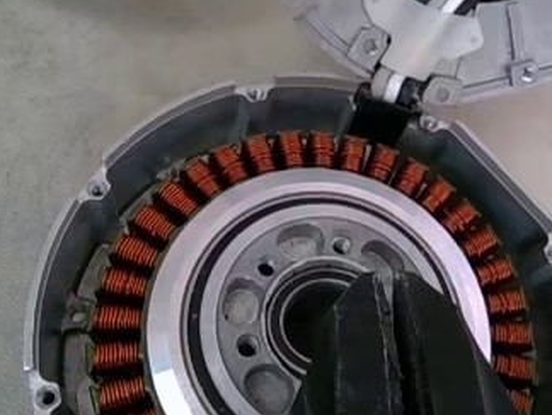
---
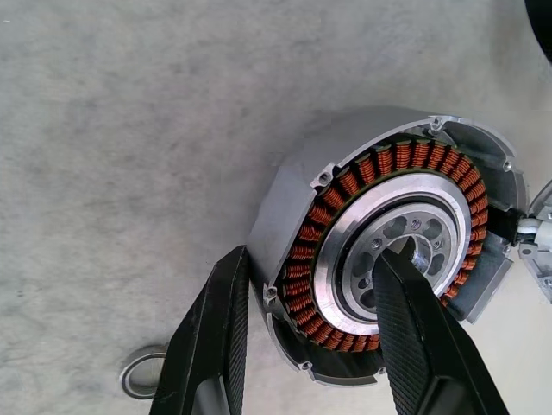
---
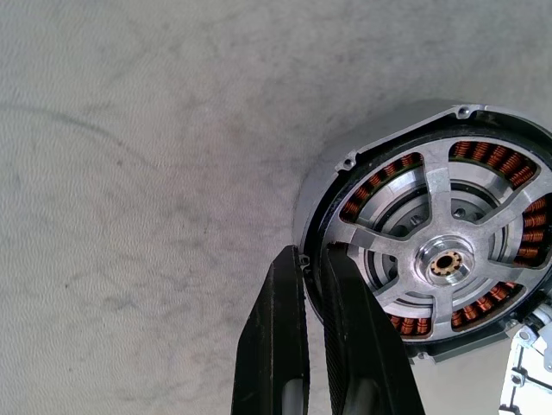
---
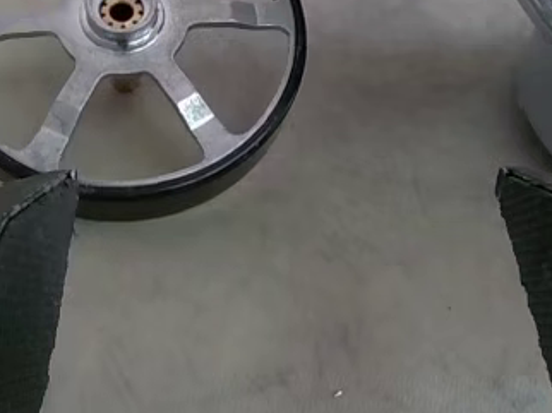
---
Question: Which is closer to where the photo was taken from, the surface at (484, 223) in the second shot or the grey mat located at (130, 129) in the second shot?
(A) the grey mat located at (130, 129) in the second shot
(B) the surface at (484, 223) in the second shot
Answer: A

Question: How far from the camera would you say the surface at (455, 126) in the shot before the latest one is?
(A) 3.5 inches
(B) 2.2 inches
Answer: A

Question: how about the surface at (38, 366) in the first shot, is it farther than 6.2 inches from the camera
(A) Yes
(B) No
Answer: B

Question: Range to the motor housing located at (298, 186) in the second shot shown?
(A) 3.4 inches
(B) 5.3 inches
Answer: A

